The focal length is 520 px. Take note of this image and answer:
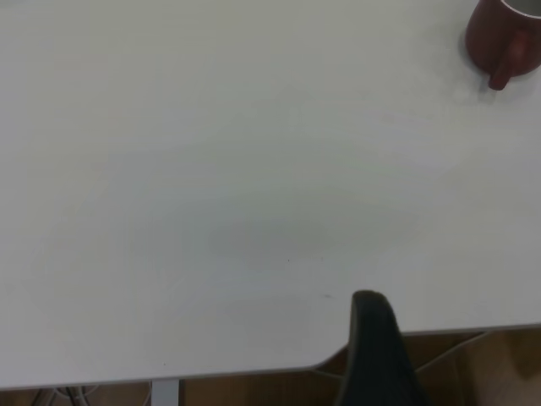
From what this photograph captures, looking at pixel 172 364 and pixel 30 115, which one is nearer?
pixel 172 364

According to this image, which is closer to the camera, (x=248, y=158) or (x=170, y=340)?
(x=170, y=340)

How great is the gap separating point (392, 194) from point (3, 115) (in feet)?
1.353

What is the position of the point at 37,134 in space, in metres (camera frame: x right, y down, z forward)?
(-0.247, -0.078, 0.541)

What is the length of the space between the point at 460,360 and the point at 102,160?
102.2cm

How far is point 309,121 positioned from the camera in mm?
548

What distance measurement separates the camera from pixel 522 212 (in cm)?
50.0

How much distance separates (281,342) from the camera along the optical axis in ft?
1.471

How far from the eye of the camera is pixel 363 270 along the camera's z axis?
1.560 feet

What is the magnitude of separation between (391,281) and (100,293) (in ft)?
0.862

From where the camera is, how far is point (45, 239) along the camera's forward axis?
0.490m

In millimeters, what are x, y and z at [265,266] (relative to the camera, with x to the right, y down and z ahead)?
(-10, 53, 478)

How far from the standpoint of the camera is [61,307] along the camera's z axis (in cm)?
46.2

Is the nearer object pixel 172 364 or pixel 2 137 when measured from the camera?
pixel 172 364

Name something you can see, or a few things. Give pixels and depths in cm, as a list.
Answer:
- plain white tabletop [237, 194]: 51.0 cm
- dark red matte ceramic mug [506, 38]: 51.8 cm

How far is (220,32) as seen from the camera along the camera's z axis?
60.1cm

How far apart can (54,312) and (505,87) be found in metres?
0.508

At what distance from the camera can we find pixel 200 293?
0.467m
